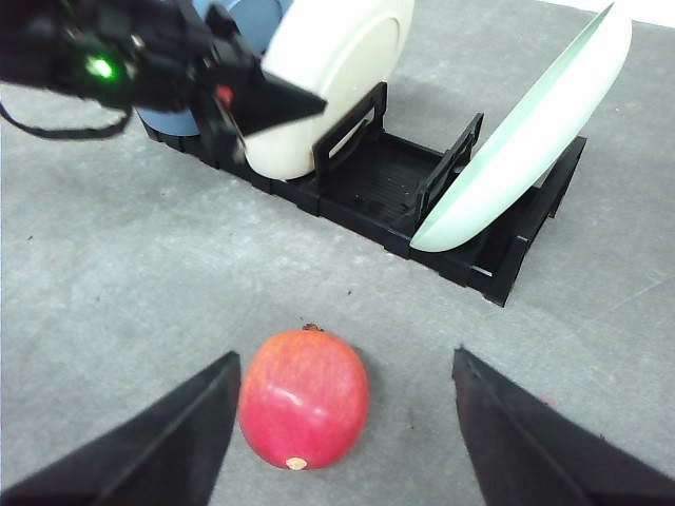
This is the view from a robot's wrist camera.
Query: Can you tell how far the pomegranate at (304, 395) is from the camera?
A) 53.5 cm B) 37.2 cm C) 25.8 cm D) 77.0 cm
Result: C
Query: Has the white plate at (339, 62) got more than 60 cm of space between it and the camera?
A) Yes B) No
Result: B
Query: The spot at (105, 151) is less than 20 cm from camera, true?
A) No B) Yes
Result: A
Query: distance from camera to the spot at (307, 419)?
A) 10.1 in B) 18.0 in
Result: A
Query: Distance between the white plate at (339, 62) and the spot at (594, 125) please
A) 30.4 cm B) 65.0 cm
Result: A
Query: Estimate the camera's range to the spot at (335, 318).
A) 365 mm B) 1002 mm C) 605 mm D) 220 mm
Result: A
